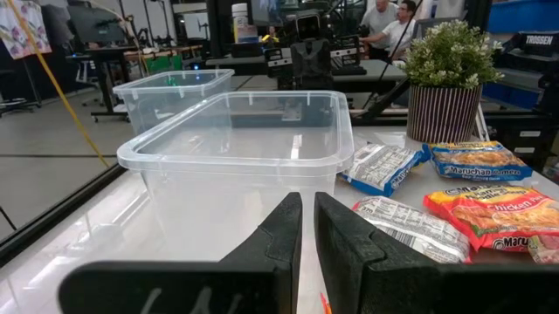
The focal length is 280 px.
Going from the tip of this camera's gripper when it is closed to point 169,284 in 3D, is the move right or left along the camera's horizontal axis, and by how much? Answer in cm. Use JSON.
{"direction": "left", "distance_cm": 2.4}

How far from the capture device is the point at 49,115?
4584 millimetres

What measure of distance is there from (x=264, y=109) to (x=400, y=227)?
0.246 meters

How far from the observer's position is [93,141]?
3.320 m

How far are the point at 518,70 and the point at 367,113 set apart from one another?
2.490m

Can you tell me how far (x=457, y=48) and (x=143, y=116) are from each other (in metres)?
0.589

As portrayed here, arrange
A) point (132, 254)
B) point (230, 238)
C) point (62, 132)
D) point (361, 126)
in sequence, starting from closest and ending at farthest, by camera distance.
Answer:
point (230, 238), point (132, 254), point (361, 126), point (62, 132)

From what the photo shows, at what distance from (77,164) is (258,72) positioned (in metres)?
2.568

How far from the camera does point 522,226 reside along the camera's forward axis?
279 mm

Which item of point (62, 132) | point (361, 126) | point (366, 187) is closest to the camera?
point (366, 187)

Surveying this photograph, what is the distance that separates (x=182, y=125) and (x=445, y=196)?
327mm

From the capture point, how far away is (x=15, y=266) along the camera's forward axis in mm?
318

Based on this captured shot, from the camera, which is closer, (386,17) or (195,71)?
(195,71)

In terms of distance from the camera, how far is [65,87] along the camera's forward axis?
5.470 metres

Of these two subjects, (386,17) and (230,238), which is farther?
(386,17)

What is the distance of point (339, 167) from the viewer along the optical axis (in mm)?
184

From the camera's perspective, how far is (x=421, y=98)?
57.2cm

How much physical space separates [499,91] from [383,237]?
3.261 metres

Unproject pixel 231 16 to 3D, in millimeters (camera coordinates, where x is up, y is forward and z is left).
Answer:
(627, 1225, 221)

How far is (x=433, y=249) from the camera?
0.269m

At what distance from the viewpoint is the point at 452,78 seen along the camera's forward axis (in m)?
0.524

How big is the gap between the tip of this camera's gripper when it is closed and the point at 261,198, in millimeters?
99

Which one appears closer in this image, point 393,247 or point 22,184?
point 393,247

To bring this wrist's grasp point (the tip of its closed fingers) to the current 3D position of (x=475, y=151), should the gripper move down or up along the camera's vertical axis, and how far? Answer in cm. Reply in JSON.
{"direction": "up", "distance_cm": 3.3}

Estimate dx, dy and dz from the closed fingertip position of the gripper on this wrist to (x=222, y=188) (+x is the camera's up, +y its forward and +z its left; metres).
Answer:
(-0.002, 0.097, 0.053)

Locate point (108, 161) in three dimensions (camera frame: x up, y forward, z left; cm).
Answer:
(-1.8, 276.1, 170.1)

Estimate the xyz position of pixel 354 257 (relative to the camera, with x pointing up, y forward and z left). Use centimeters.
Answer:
(-2.2, 6.3, -1.6)
